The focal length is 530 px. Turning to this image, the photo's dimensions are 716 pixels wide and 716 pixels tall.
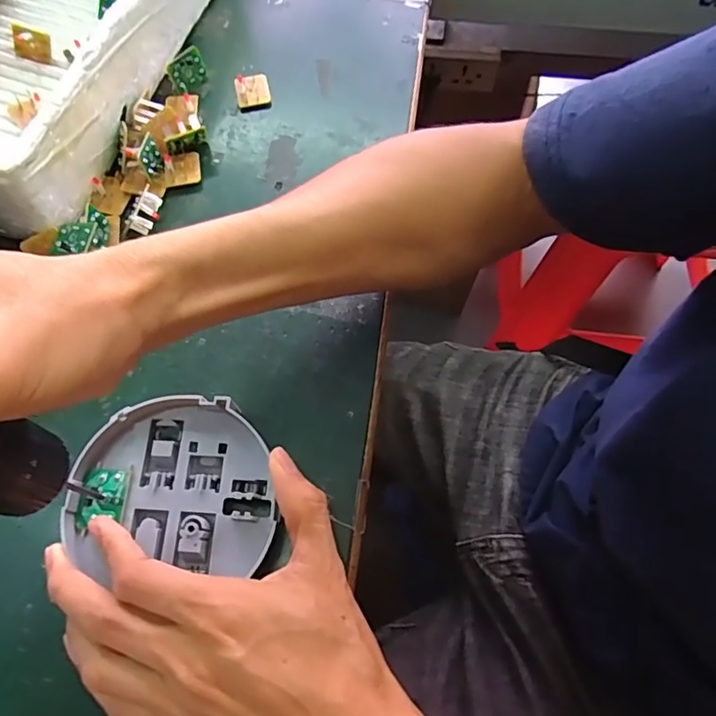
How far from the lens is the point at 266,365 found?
1.018 feet

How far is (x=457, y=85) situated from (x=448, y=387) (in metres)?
0.490

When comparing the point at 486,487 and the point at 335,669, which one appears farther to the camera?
the point at 486,487

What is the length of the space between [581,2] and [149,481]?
0.540 meters

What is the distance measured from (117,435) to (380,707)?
0.178m

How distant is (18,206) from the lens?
291mm

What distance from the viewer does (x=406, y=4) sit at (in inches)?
16.82

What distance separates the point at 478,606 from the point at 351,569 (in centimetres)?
24.0

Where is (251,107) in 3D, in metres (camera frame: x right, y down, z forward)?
(-0.080, -0.188, 0.387)

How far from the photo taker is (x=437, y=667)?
440mm

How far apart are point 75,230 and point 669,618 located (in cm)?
41.5

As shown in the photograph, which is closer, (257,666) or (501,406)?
(257,666)

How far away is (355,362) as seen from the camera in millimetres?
312

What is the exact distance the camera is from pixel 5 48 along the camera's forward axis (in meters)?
0.370

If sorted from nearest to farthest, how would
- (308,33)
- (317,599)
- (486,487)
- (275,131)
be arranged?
(317,599)
(275,131)
(308,33)
(486,487)

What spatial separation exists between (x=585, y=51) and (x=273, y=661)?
2.734 feet

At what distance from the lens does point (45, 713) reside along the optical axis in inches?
9.34

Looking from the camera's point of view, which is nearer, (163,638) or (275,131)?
(163,638)

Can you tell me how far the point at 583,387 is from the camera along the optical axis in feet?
1.589

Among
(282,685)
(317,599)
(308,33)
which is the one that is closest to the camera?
(282,685)

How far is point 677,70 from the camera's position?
22.9 cm

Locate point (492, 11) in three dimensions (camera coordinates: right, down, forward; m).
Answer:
(0.124, -0.323, 0.496)

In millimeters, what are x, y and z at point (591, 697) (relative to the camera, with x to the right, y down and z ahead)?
(170, 249, 408)
